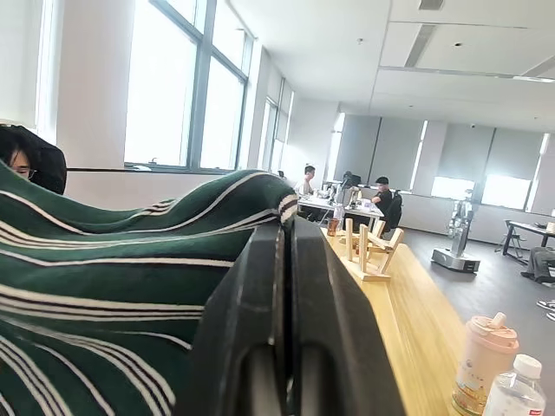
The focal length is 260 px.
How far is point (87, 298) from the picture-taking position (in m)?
0.11

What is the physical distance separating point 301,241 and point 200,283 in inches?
1.85

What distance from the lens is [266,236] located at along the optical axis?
0.08 m

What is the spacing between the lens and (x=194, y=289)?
100 millimetres

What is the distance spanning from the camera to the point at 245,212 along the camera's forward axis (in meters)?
0.11

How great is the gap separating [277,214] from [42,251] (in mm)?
124

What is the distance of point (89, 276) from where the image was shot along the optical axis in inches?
4.34

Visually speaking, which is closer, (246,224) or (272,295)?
(272,295)

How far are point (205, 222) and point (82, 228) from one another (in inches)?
3.18

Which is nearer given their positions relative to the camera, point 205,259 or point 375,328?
point 375,328

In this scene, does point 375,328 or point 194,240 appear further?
point 194,240

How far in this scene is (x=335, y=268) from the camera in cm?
6.9

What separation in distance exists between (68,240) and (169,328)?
8.3cm

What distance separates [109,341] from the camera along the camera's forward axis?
106 millimetres

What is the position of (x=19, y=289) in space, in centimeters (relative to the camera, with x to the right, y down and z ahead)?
(-12.4, 3.3, 12.3)

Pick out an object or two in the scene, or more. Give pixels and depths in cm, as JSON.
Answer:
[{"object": "T-shirt", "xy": [112, 294], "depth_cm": 10.6}]

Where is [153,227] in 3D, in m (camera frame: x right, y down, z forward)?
(-0.063, 0.004, 0.130)

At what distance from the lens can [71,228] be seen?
5.67 inches
